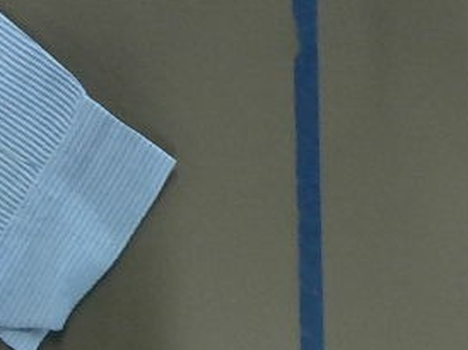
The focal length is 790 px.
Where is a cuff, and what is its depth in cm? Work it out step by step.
Position in the image: (77, 217)
Edges: (12, 327), (131, 128)
Size in the image = sqrt((131 - 12)**2 + (327 - 128)**2) = 232 px
Actual size ~ 9.3 cm
Distance = focal length * actual size / size in the image = 790 * 9.3 / 232 = 31.7 cm
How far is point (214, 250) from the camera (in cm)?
32.2
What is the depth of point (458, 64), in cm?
31.5
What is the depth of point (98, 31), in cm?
32.0
